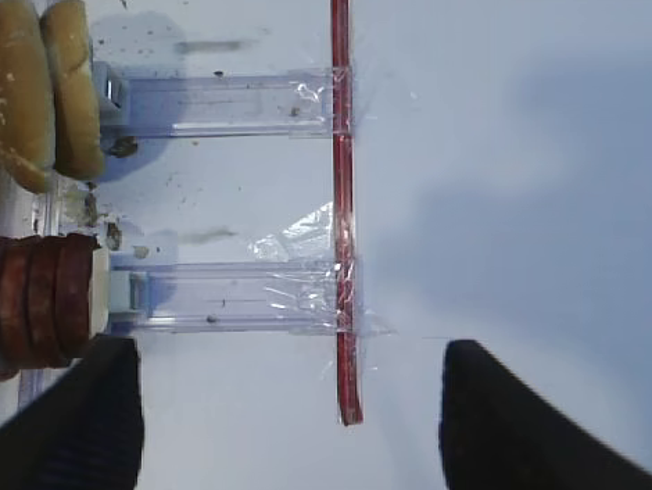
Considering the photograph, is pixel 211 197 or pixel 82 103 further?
pixel 211 197

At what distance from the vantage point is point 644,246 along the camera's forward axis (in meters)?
0.363

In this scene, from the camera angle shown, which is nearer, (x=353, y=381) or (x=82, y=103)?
(x=82, y=103)

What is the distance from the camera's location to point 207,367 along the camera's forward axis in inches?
14.11

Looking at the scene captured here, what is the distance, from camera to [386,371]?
0.357 metres

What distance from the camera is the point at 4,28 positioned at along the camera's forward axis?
282 mm

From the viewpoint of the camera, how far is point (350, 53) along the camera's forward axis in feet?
1.252

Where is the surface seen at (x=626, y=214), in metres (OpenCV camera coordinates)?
(0.157, -0.016, 0.365)

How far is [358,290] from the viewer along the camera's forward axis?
0.363 meters

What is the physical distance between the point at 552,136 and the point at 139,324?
244mm

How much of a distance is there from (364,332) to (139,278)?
120 mm

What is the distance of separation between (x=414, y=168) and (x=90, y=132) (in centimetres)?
17.0

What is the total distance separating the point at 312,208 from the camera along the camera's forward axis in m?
0.369

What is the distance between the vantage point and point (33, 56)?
11.02 inches

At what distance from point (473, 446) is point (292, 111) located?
29.5 cm

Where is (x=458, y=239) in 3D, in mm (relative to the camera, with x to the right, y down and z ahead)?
(70, -3, 365)

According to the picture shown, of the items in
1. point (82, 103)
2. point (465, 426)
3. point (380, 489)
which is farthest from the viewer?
point (380, 489)
